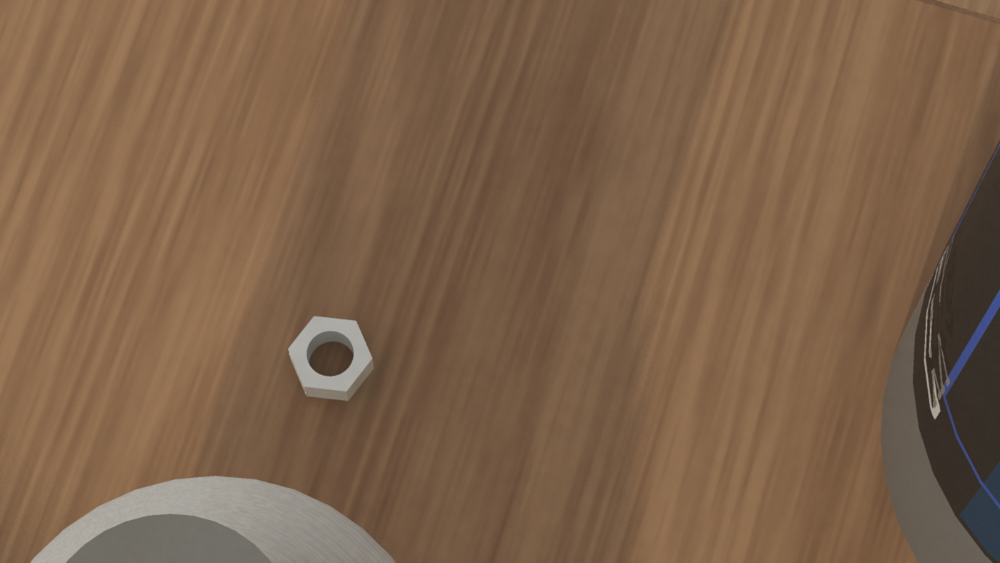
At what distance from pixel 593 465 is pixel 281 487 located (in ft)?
0.409

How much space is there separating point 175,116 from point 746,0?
0.106 metres

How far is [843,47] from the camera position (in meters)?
0.509

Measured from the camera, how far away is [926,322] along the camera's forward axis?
1.440 ft

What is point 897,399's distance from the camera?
1.537 ft

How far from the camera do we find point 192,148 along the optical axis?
0.503 meters

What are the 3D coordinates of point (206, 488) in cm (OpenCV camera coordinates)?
(-3.8, 2.7, 36.6)

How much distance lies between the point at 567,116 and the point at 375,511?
3.16 inches

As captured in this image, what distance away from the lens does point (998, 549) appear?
433 mm

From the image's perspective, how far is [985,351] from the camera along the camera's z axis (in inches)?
15.41

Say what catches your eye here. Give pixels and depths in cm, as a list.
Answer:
- nut [327, 334]: 48.8 cm

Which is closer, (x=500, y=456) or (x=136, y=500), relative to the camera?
(x=136, y=500)

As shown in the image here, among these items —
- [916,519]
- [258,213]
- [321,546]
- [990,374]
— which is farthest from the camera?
[258,213]

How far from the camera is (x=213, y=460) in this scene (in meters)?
0.486

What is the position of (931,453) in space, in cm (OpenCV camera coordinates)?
(6.8, 2.7, 44.2)

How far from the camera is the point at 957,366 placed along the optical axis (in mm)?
410

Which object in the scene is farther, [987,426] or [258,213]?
[258,213]

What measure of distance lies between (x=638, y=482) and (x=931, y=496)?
5.6 centimetres
